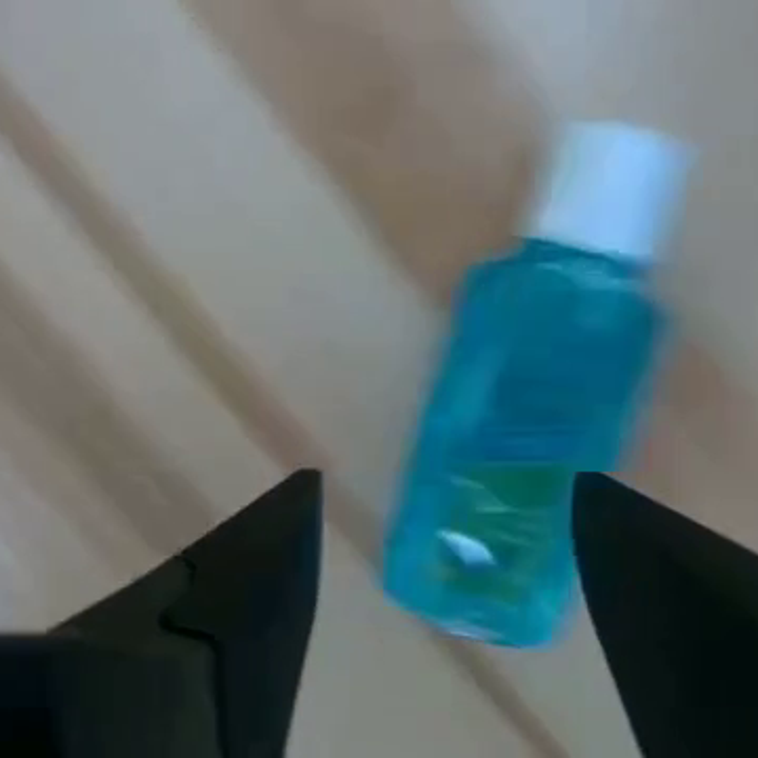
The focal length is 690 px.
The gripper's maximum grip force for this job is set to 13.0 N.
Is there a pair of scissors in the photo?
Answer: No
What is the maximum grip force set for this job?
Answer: 13.0 N
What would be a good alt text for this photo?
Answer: A blurry view of a blue-green bottle on a wood-patterned surface between two dark gripper fingers.
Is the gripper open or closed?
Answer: The gripper is open, with its fingers apart.
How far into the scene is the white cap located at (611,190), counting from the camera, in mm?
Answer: 118 millimeters
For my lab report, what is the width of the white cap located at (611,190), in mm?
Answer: 27 millimeters
